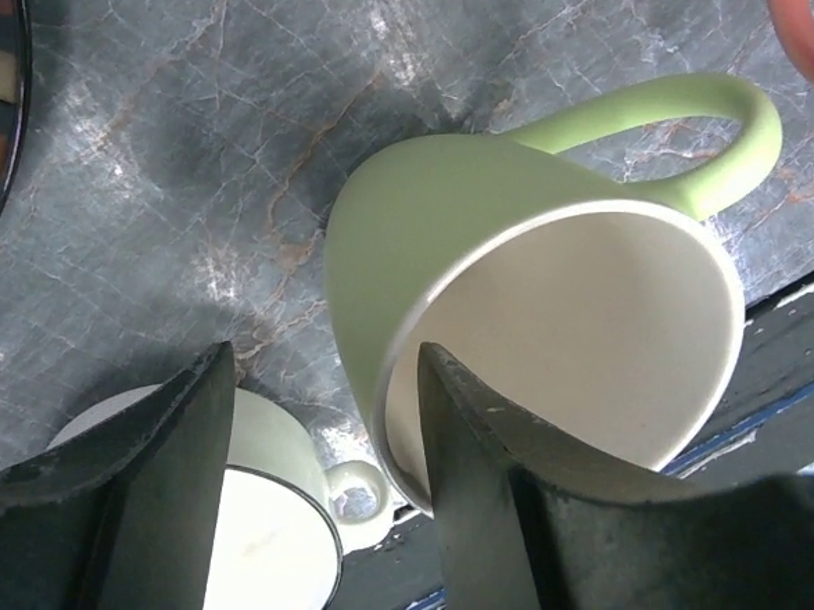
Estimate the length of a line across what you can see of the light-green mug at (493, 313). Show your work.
True size ≈ 8.0 cm
Opposite edges: (338, 352), (729, 256)
Size in pixels = √((729 − 338)² + (352 − 256)²) = 403 px
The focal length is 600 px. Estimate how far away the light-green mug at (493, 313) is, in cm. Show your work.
Distance = focal length × true size / size in pixels = 600 × 8.0 / 403 = 11.9 cm
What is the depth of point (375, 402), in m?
0.111
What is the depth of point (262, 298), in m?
0.214
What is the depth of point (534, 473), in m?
0.071
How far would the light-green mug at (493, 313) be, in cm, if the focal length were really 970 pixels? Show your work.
Distance = focal length × true size / size in pixels = 970 × 8.0 / 403 = 19.3 cm
